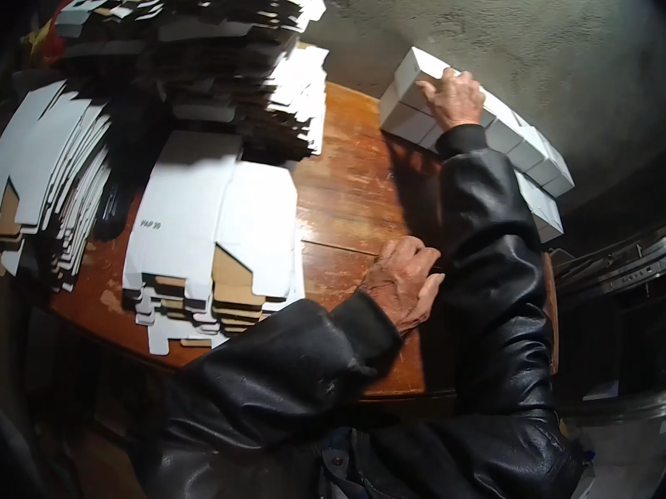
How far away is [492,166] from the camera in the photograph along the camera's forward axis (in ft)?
0.813

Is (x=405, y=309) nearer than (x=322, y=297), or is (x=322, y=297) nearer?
(x=405, y=309)

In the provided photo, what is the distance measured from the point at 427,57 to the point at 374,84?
14.2 cm

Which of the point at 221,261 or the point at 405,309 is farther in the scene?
the point at 221,261

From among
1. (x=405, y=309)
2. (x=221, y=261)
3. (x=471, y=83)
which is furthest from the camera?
(x=471, y=83)

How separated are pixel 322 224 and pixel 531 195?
0.516 m

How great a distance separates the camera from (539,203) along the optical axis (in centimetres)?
48.3

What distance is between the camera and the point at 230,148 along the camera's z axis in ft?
1.060

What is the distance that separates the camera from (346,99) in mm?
487

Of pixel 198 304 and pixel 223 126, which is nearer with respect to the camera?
pixel 198 304

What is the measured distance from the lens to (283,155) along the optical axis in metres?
0.389

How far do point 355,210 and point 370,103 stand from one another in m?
0.297

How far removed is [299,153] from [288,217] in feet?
0.458

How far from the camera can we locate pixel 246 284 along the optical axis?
264mm

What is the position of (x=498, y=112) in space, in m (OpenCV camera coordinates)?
(0.341, -0.289, 0.393)

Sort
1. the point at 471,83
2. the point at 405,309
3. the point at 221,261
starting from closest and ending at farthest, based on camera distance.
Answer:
1. the point at 405,309
2. the point at 221,261
3. the point at 471,83

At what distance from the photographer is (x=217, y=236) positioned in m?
0.268

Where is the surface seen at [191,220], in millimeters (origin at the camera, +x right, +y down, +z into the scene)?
(-164, -33, 264)

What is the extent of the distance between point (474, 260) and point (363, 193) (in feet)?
0.692

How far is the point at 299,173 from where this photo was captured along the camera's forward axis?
38.5cm

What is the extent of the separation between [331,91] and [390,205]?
30.2 centimetres

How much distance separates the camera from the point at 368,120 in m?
0.483

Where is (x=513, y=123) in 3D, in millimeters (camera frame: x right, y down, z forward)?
(401, -286, 416)
